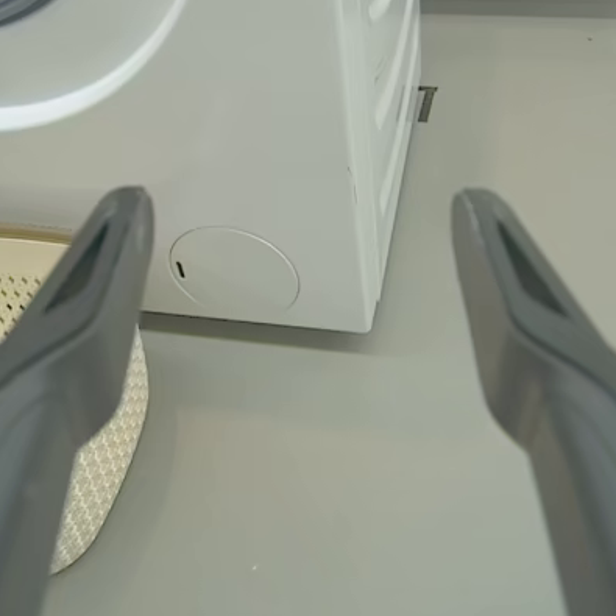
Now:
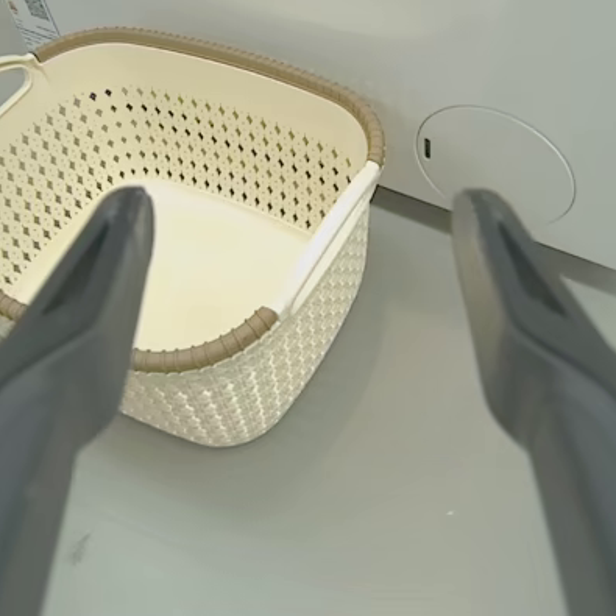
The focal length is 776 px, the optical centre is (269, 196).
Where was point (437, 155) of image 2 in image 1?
[190, 273]
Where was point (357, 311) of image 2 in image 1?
[156, 425]
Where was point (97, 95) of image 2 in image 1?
out of view
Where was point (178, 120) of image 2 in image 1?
out of view
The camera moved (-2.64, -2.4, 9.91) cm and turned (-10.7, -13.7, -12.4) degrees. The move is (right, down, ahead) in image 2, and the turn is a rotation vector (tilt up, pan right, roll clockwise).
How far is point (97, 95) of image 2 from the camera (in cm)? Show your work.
Match in image 1: out of view, so can't triangulate
Estimated depth ≈ 59.3 cm
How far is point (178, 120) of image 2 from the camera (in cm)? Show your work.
Match in image 1: out of view, so can't triangulate
Estimated depth ≈ 59.8 cm
